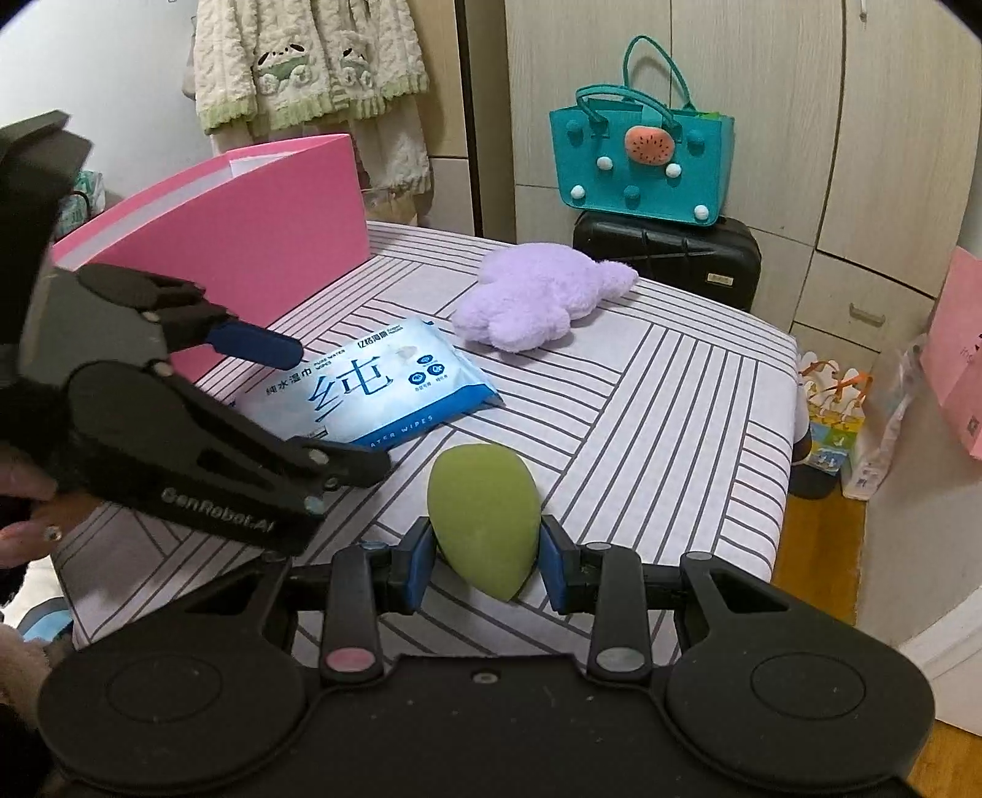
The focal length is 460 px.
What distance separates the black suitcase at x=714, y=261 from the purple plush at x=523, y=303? Approximately 0.598 m.
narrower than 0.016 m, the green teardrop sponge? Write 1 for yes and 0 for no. 0
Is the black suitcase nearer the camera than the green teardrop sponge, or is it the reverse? The green teardrop sponge is closer.
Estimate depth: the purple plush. 0.230 m, roughly.
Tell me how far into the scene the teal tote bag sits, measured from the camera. 0.606 m from the camera.
